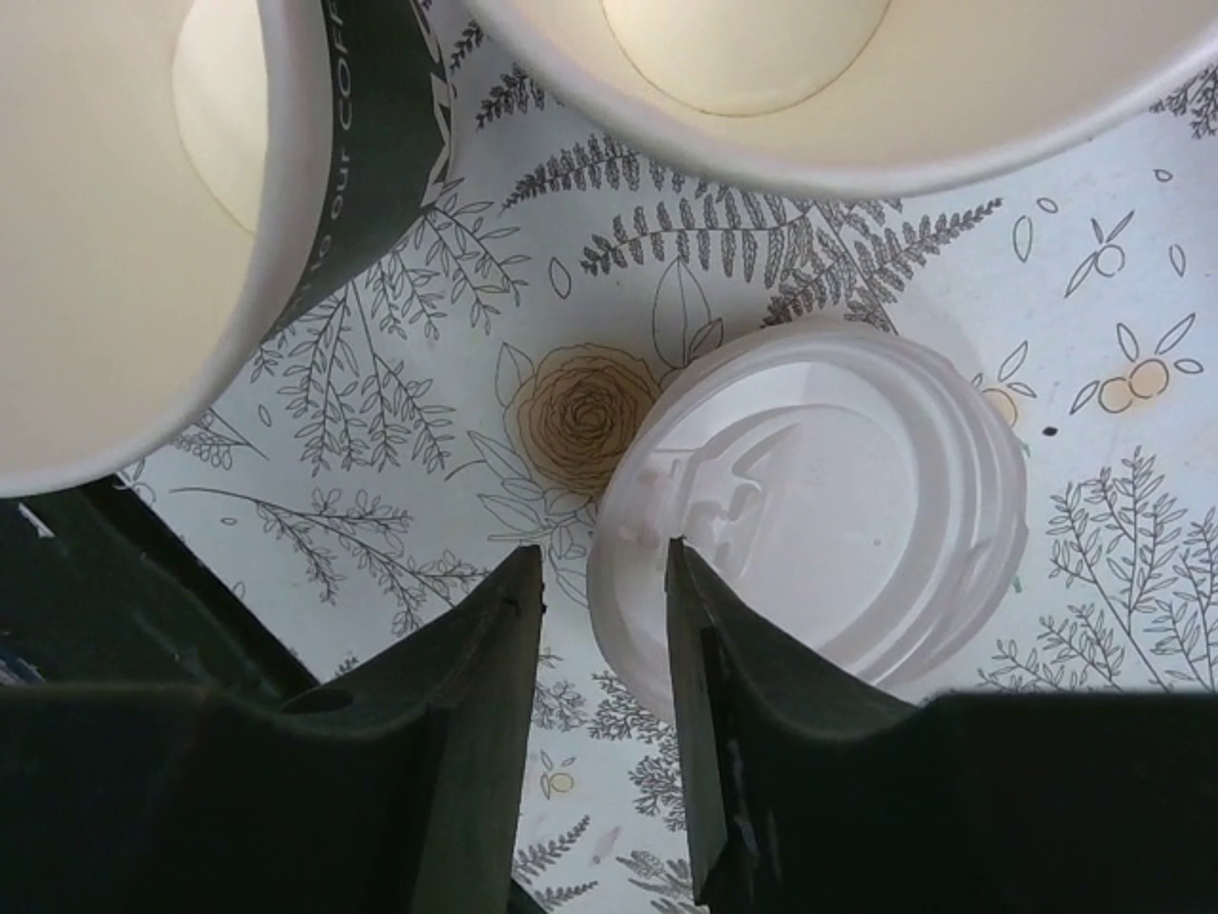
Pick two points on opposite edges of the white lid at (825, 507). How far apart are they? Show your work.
Physical size ≈ 9.8 cm
Opposite edges: (593, 541), (1025, 478)
Size in the image = √((1025 - 593)² + (541 - 478)²) = 437 px
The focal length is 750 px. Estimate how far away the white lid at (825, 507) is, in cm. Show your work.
Distance from the camera = focal length · physical size / size in the image = 750 · 9.8 / 437 = 16.8 cm
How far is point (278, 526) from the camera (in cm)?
20.2
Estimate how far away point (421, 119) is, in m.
0.12
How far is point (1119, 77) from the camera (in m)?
0.06
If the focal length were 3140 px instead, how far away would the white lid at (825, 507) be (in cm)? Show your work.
Distance from the camera = focal length · physical size / size in the image = 3140 · 9.8 / 437 = 70.4 cm
